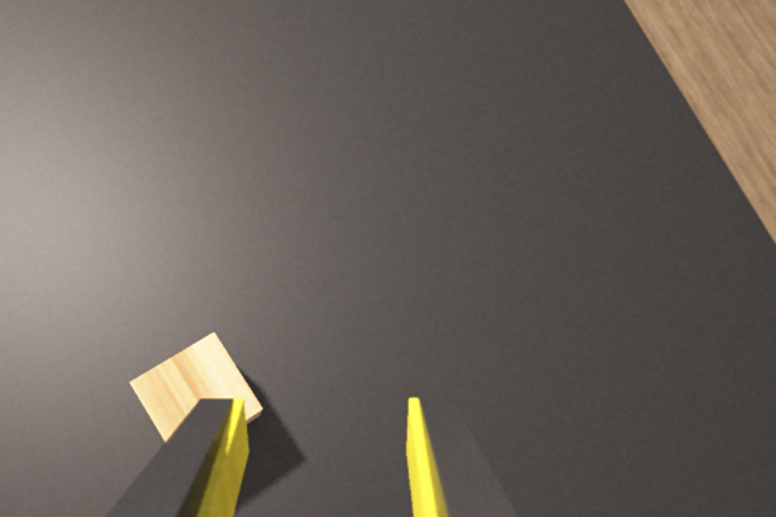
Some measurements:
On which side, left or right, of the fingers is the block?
left
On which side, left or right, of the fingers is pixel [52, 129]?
left
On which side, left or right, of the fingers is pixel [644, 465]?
right
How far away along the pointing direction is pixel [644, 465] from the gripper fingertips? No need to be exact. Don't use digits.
one hundred fifteen millimetres
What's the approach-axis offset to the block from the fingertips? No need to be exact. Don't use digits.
eighty millimetres
